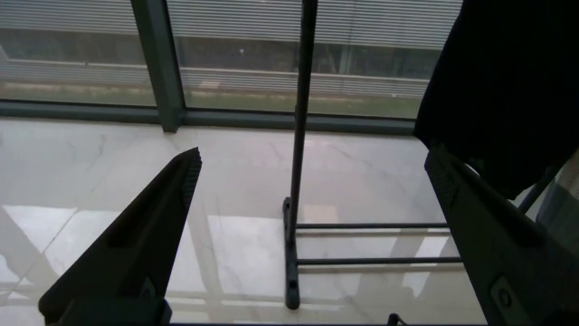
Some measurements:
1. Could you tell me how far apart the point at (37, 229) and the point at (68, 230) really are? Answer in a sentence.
In the real scene, the point at (37, 229) and the point at (68, 230) are separated by 0.11 meters, point to point.
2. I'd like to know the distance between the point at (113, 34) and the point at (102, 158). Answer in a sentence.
The distance separating the point at (113, 34) and the point at (102, 158) is roughly 0.62 meters.
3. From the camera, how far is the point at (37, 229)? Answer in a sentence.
The range from the camera to the point at (37, 229) is 1.05 meters.
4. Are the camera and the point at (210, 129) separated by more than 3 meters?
No
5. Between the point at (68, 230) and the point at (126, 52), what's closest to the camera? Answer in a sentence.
Of the two, the point at (68, 230) and the point at (126, 52), the one nearest the camera is the point at (68, 230).
